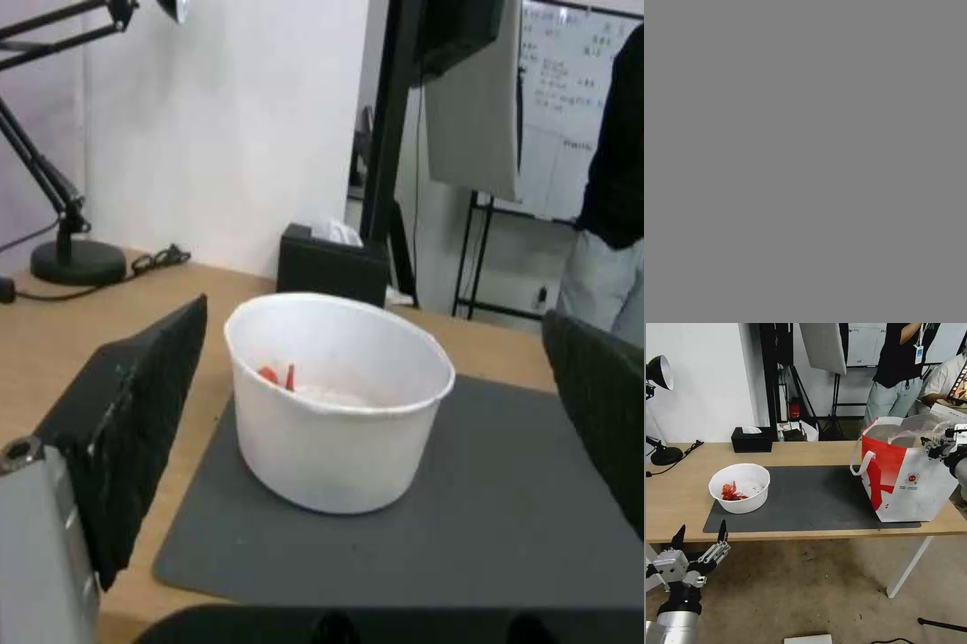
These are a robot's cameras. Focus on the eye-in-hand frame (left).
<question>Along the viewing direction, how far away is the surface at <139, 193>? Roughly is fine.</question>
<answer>91cm</answer>
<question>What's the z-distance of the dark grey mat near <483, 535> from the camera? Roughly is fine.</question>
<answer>39cm</answer>
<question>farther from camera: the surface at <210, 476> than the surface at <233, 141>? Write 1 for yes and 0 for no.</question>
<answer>0</answer>
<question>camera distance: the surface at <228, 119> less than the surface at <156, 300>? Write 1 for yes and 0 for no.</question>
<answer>0</answer>
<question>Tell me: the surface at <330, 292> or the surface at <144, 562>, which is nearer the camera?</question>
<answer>the surface at <144, 562></answer>
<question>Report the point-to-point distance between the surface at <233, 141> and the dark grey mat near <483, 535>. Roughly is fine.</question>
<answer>71cm</answer>
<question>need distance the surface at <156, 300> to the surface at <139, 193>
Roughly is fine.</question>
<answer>27cm</answer>
